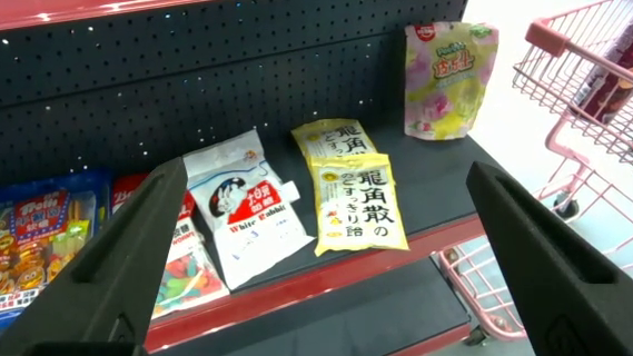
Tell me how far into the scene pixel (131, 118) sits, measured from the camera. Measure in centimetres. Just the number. 56.4
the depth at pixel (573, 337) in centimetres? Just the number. 7.9
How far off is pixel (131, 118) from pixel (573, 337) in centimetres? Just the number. 60.9
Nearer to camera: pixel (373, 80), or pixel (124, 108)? pixel (124, 108)
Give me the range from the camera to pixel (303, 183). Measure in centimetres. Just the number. 60.6
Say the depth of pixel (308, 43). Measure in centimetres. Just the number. 59.7
